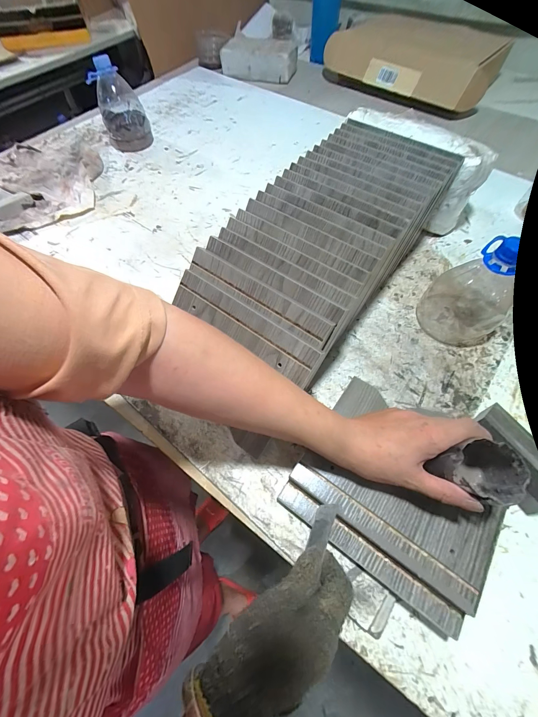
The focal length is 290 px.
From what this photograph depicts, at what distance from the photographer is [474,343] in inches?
16.24

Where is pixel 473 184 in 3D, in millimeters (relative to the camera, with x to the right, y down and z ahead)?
(315, -268, 443)

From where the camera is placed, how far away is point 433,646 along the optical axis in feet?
0.890

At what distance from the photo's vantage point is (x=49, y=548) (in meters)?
0.127

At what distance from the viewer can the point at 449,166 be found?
399mm

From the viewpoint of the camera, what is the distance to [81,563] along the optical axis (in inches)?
6.30

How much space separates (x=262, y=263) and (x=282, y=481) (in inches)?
9.96

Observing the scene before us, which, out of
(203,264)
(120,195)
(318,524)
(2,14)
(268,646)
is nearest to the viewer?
(268,646)

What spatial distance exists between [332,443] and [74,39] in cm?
191.2

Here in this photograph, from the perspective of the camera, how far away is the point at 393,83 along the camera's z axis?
0.725m

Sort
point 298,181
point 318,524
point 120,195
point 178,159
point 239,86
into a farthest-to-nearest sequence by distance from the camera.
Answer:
point 239,86
point 178,159
point 120,195
point 298,181
point 318,524

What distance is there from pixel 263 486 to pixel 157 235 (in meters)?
0.479

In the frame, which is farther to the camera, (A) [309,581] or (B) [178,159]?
(B) [178,159]

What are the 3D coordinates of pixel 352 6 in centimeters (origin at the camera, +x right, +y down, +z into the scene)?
(24.6, -103.6, 84.5)

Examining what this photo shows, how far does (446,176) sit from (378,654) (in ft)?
1.835

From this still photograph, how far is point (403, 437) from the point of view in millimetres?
264

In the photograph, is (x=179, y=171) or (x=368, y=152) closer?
(x=368, y=152)

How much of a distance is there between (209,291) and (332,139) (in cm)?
32.9

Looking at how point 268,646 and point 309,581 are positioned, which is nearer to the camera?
point 268,646

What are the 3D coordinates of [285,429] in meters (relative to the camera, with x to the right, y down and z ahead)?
(0.014, 0.061, 0.249)

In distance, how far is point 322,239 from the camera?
34.7 centimetres

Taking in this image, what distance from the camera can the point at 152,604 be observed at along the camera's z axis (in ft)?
1.090

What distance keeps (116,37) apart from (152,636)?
2304mm
